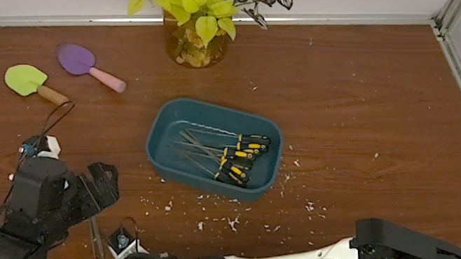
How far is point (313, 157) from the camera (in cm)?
100.7
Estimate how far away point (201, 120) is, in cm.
103.8
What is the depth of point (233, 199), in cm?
94.5
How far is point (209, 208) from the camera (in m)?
0.934
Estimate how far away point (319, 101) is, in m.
1.090
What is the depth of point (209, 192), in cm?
95.1
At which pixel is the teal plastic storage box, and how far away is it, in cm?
(214, 148), 99.5 cm
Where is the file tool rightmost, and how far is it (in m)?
(242, 136), 1.009 m
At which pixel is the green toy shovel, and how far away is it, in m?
(27, 81), 1.126 m
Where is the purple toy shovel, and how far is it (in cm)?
(80, 62), 116.8 cm
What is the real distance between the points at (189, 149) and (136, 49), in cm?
29.5
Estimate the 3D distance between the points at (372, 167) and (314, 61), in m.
0.282
